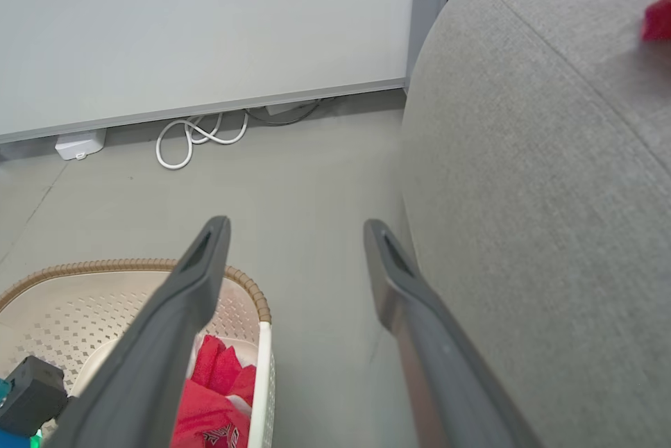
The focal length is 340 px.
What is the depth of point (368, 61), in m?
0.60
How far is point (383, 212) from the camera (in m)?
0.54
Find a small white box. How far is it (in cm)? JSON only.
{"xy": [80, 145], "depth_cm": 72.6}
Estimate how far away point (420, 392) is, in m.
0.07
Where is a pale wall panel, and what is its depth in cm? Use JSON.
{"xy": [134, 32], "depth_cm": 55.0}
